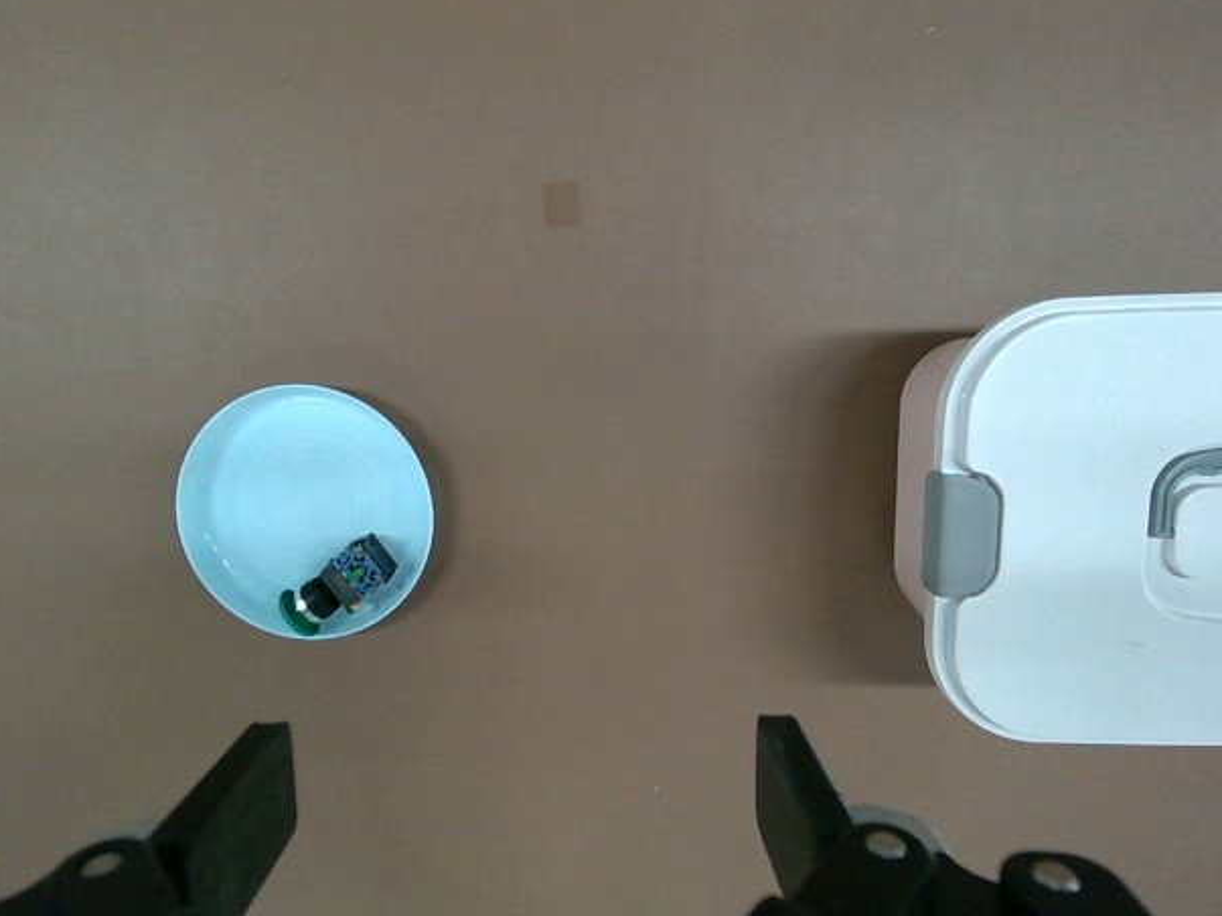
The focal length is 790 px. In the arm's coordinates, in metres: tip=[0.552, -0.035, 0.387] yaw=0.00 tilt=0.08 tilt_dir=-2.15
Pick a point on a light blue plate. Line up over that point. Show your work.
Light blue plate: at (296, 471)
Spot straight below the gripper: (591, 439)
Offset right in the image ≈ -0.212 m
Offset up in the image ≈ -0.020 m
Image right, in the arm's axes = (cos(yaw), sin(yaw)) = (cos(0.00), sin(0.00)) = (1.000, 0.000)
Image up, in the arm's axes = (-sin(yaw), cos(yaw)) = (0.000, 1.000)
Move = offset right × image right + offset up × image up = -0.212 × (1.000, 0.000) + (-0.020) × (0.000, 1.000) = (-0.212, -0.020) m
Target = tip + move = (0.552, -0.035) + (-0.212, -0.020) = (0.340, -0.055) m
Distance to move = √((-0.212)² + (-0.020)²) = 0.213 m
Lined up to begin with (within 0.02 m)? 0.213 ≥ 0.02, so no
